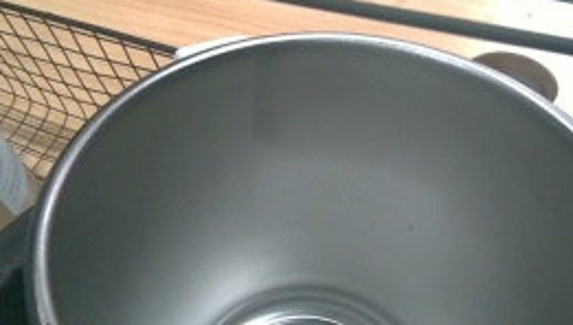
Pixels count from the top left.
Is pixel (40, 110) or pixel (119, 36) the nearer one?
Pixel (119, 36)
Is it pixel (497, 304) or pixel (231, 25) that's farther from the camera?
Pixel (231, 25)
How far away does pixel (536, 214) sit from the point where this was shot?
8.5 cm
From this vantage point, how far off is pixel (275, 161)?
10.6 cm
